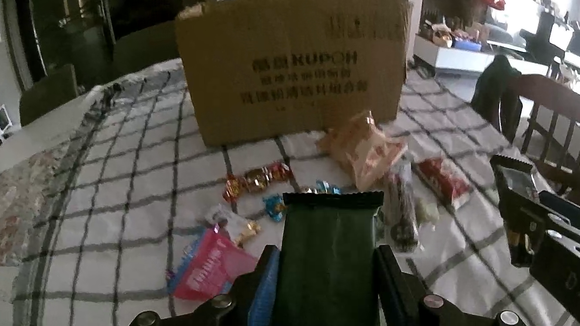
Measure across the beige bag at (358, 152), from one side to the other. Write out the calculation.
Actual size ≈ 5.1 cm
Edge pixels: (341, 168), (381, 131)
Size in the image = √((381 - 341)² + (168 - 131)²) = 54 px
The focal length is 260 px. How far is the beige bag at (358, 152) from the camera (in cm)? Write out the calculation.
Depth = focal length · actual size / size in the image = 260 · 5.1 / 54 = 24.6 cm
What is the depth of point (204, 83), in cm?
22.0
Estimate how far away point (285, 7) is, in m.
0.188
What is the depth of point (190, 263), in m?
0.156
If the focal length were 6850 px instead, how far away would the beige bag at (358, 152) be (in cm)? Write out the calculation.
Depth = focal length · actual size / size in the image = 6850 · 5.1 / 54 = 646.9 cm
